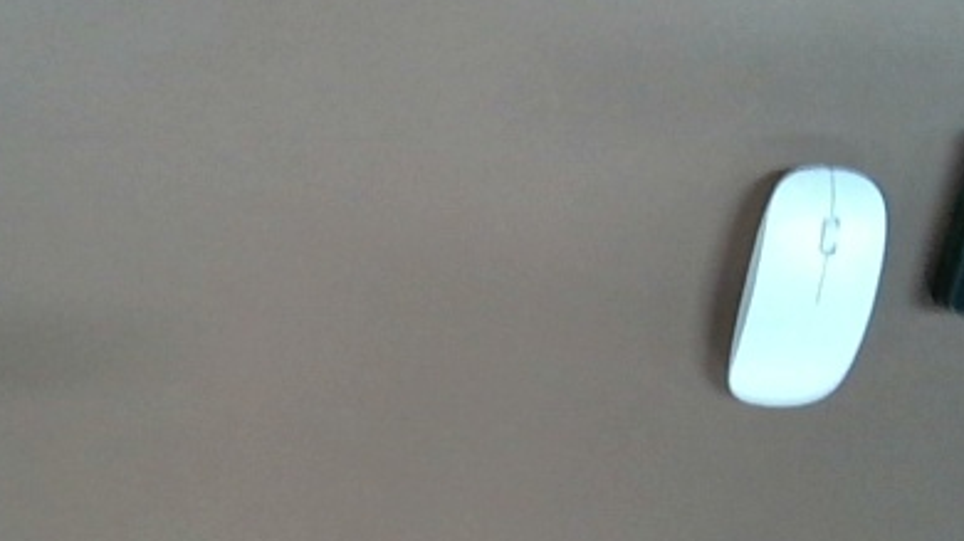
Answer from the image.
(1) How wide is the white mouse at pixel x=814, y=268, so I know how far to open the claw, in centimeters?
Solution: 5.7 cm
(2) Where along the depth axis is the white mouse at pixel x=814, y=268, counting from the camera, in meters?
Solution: 0.414 m
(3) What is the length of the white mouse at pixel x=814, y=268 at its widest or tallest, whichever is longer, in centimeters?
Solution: 11.0 cm
